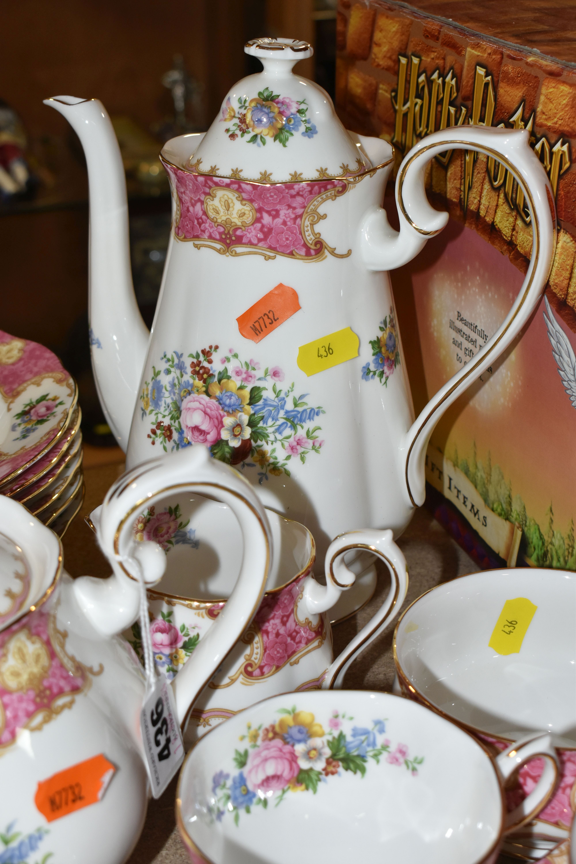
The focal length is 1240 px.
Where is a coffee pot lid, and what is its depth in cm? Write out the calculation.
Position in the image: (277, 125)
Endpoints: (217, 117), (358, 144)
Size in pixels = sqrt((358 - 217)**2 + (144 - 117)**2) = 144 px
Real size ~ 6.1 cm
Distance = focal length * real size / size in pixels = 1240 * 6.1 / 144 = 52.5 cm
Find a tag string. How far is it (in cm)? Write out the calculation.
Position in the image: (144, 618)
Endpoints: (132, 558), (153, 686)
Size in pixels = sqrt((153 - 132)**2 + (686 - 558)**2) = 130 px
Real size ~ 4.6 cm
Distance = focal length * real size / size in pixels = 1240 * 4.6 / 130 = 43.9 cm
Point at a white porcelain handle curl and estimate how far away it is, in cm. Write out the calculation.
Position in the image: (430, 225)
Endpoints: (420, 504), (482, 126)
Size in pixels = sqrt((482 - 420)**2 + (504 - 126)**2) = 383 px
Real size ~ 16.3 cm
Distance = focal length * real size / size in pixels = 1240 * 16.3 / 383 = 52.8 cm
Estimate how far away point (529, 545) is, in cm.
60.1
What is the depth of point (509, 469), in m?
0.607
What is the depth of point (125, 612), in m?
0.438
